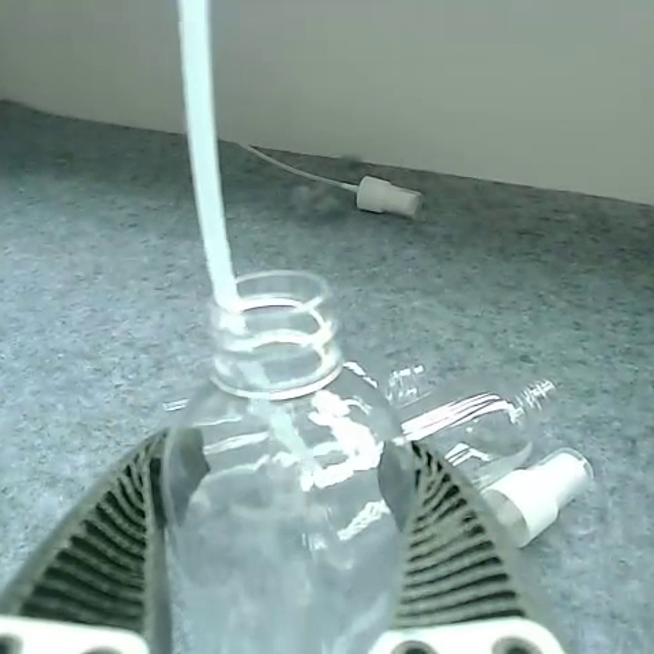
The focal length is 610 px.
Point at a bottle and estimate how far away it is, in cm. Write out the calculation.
Position in the image: (289, 476)
Endpoints: (162, 462), (413, 462)
Span in the image = 413 - 162 = 251 px
Real span ≈ 4.4 cm
Depth = focal length * real span / span in the image = 610 * 4.4 / 251 = 10.7 cm
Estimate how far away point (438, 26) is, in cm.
41.4
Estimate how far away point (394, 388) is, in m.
0.291
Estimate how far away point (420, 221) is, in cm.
41.4
